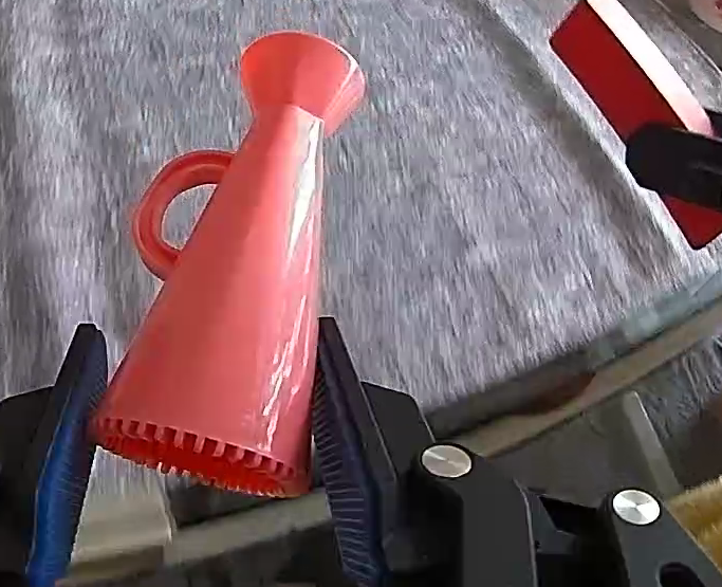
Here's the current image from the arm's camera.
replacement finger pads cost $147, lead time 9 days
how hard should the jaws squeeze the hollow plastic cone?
gently, so it doesn't crack or deform
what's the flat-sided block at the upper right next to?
a black gripper-like part
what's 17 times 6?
102
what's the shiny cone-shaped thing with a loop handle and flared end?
looks like a toy megaphone
quick check: the red block at (625, 87) or the spot at pixel (491, 150) closer to cam? Answer in a sentence.
In the depth comparison of the red block at (625, 87) and the spot at pixel (491, 150), the closer one is the red block at (625, 87).
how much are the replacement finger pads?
$147
